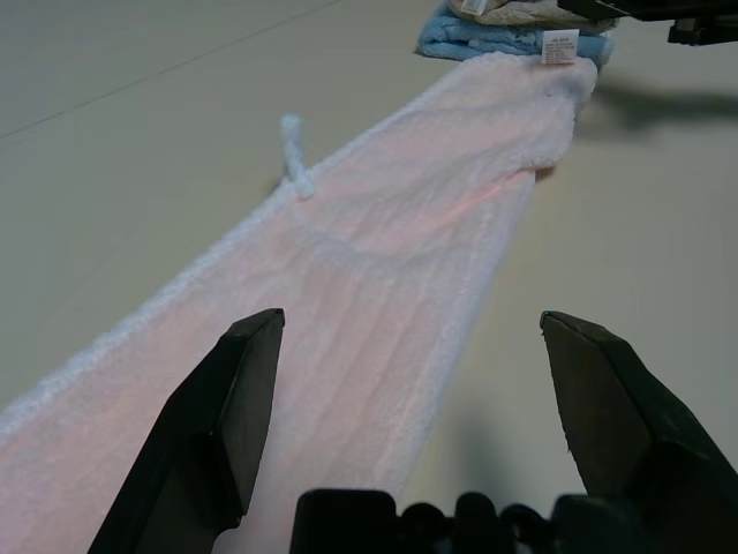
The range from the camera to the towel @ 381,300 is 193 mm.
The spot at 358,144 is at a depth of 280 mm.
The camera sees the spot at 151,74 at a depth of 423 mm.
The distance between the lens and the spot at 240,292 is 208 mm.
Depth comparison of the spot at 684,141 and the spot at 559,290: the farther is the spot at 684,141.
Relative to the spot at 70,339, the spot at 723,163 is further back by 99 mm.
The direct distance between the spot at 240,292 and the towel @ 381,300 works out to 65 mm.
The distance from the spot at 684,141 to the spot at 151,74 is 447 mm.
